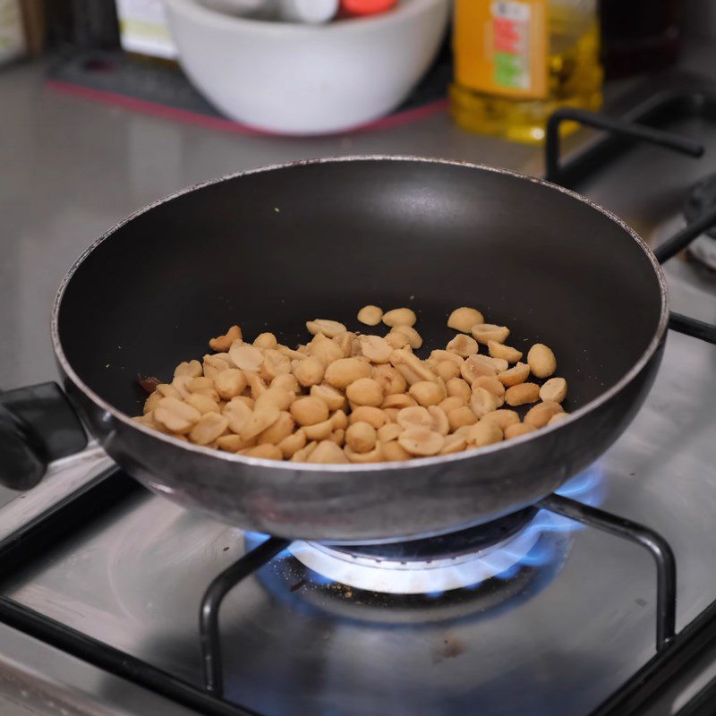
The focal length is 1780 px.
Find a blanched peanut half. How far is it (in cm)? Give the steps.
Position in the image: (413, 365)
Edges: (392, 353), (437, 380)
Span in the image = sqrt((437 - 392)^2 + (380 - 353)^2) = 52 px
Actual span ≈ 1.9 cm
Distance from the camera = focal length * actual span / span in the image = 1780 * 1.9 / 52 = 65.0 cm
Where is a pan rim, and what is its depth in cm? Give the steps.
Position in the image: (399, 463)
Edges: (55, 346), (668, 311)
Span in the image = sqrt((668 - 55)^2 + (346 - 311)^2) = 614 px
Actual span ≈ 18.4 cm
Distance from the camera = focal length * actual span / span in the image = 1780 * 18.4 / 614 = 53.3 cm
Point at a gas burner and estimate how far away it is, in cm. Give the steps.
Position in the image: (425, 558)
Edges: (298, 560), (534, 544)
Span in the image = sqrt((534 - 298)^2 + (560 - 544)^2) = 237 px
Actual span ≈ 7.9 cm
Distance from the camera = focal length * actual span / span in the image = 1780 * 7.9 / 237 = 59.3 cm
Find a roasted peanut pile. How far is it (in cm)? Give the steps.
Position in the image: (361, 392)
Edges: (146, 403), (565, 381)
Span in the image = sqrt((565 - 146)^2 + (403 - 381)^2) = 420 px
Actual span ≈ 14.6 cm
Distance from the camera = focal length * actual span / span in the image = 1780 * 14.6 / 420 = 61.9 cm
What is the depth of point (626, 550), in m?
0.608
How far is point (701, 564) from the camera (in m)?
0.601
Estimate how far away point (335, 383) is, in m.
0.623
